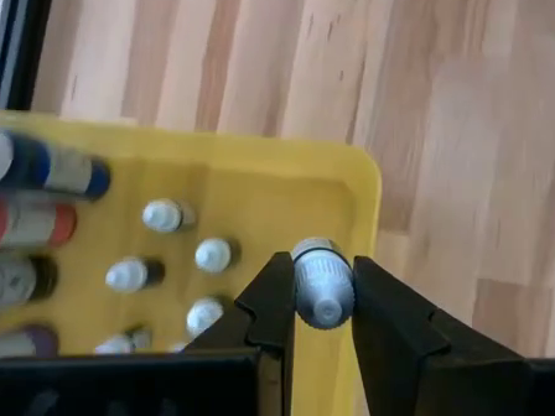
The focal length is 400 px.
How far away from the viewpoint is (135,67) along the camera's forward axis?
0.283 metres

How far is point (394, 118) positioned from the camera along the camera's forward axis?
251 mm

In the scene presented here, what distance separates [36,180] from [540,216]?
285mm

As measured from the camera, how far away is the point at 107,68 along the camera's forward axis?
0.287m

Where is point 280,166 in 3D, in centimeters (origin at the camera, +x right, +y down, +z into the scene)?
(0.2, -2.7, 26.0)

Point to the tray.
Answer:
(269, 186)

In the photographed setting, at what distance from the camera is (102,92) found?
0.286 m

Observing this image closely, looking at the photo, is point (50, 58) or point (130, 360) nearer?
point (130, 360)

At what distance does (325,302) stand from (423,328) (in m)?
0.027

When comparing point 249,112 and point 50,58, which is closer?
point 249,112

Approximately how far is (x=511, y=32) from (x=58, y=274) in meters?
0.336

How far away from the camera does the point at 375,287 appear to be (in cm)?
8.3

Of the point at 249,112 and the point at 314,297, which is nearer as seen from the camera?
the point at 314,297

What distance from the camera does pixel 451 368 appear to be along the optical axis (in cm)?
4.8

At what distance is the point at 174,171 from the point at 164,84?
2.40 inches

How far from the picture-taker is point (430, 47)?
250mm

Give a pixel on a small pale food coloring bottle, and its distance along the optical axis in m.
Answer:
(322,279), 0.092 m

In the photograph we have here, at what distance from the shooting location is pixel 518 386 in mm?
35

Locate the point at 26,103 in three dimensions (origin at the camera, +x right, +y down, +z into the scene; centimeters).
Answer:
(-17.8, -7.4, 29.1)
